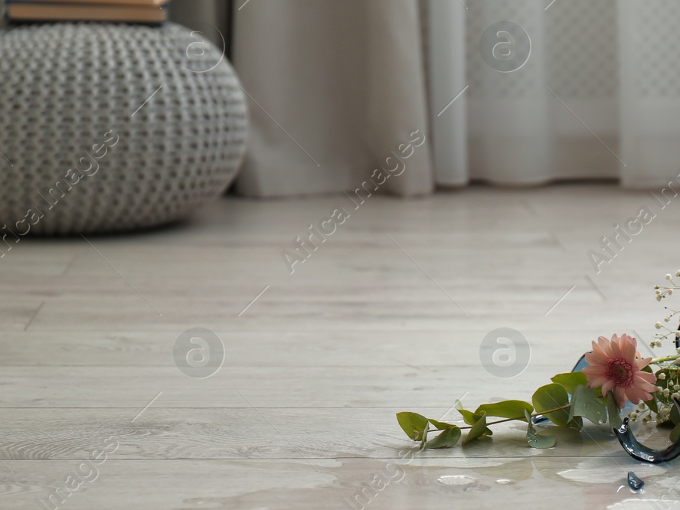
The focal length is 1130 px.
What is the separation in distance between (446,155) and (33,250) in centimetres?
88

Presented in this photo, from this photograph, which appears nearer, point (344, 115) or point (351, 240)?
point (351, 240)

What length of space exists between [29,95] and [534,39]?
1.03 m

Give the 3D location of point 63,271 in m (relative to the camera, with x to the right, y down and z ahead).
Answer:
(-0.38, 0.02, 1.56)

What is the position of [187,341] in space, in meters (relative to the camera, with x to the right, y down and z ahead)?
(-0.16, 0.09, 1.21)

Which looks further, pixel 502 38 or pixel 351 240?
pixel 502 38

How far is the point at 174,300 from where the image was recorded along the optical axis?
139cm

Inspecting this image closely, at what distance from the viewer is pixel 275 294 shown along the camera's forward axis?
4.65ft

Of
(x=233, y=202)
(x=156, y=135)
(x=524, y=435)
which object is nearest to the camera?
(x=524, y=435)

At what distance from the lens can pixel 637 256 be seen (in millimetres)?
1601

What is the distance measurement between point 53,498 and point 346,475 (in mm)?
208

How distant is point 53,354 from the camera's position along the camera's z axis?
1157mm

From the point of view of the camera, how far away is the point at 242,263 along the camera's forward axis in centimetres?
161

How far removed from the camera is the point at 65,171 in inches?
67.3

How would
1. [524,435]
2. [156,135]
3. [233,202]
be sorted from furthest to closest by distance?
[233,202]
[156,135]
[524,435]

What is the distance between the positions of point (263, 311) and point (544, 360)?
364 millimetres

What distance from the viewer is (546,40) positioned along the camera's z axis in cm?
227

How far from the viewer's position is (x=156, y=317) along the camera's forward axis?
4.29ft

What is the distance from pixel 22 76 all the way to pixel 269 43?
0.60m

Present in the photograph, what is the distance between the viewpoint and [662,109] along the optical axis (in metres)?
2.23

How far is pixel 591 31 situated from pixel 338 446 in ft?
5.27

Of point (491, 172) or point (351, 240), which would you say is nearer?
point (351, 240)

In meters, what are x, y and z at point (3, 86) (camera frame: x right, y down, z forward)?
(-0.51, -0.25, 1.70)
